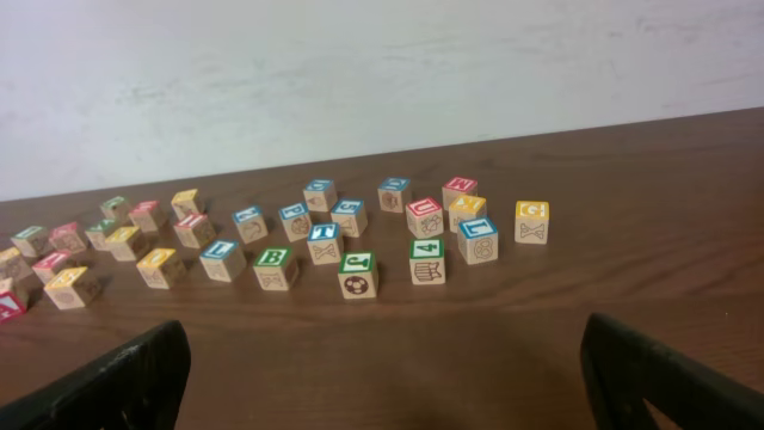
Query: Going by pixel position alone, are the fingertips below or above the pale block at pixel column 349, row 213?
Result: below
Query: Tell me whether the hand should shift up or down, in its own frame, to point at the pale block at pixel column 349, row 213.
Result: down
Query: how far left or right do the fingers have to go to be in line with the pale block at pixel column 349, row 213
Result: left 33 millimeters
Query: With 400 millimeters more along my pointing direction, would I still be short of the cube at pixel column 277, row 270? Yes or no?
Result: no
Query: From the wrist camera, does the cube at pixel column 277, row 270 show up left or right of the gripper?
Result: left
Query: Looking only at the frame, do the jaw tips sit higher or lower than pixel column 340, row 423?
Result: higher
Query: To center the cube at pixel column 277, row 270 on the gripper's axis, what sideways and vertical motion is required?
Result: left 95 millimeters and down 126 millimeters
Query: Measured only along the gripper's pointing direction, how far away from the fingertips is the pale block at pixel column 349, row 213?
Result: 307 millimeters
